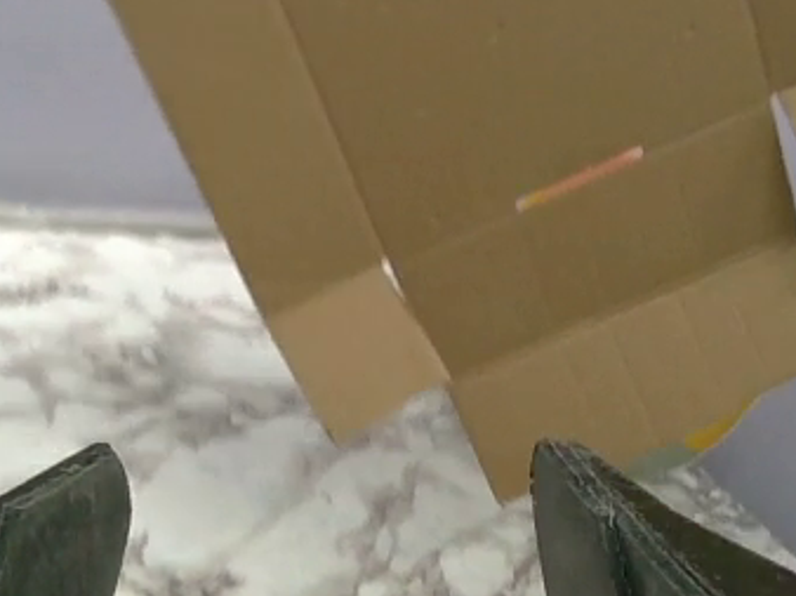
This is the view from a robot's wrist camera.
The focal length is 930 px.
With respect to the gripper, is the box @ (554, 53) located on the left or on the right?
Right
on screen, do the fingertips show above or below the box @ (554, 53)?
Below
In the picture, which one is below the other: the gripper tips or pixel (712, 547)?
Pixel (712, 547)
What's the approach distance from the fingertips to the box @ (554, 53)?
8.8 inches
